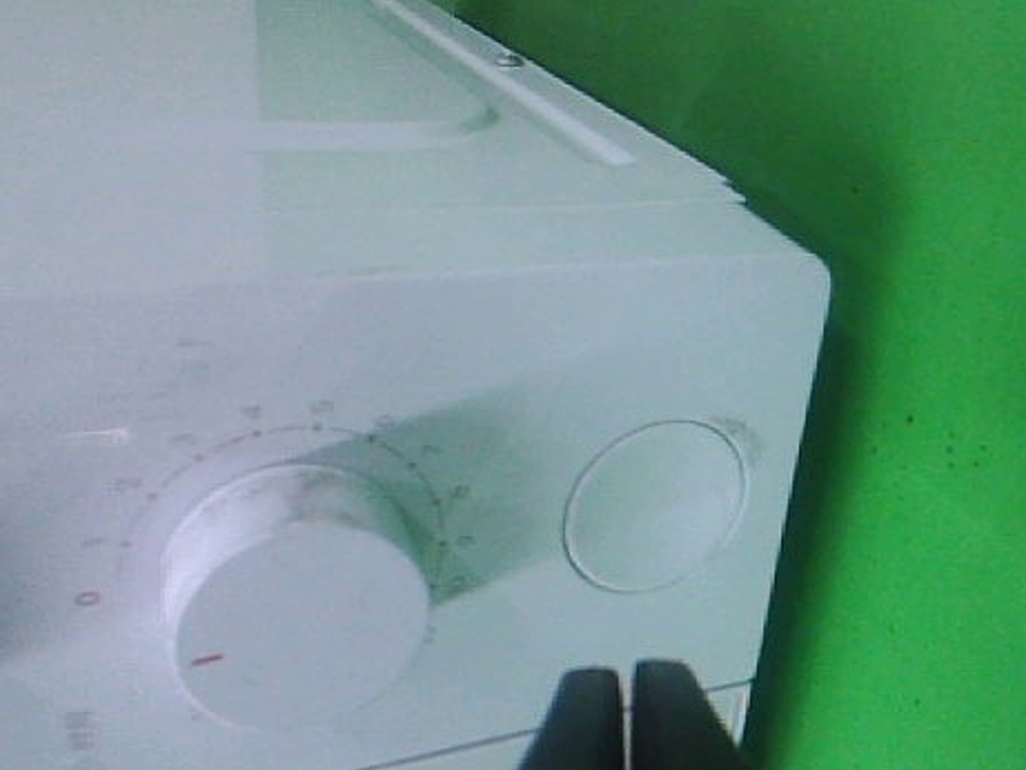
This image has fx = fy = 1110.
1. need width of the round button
Best guess: 3.4 centimeters.
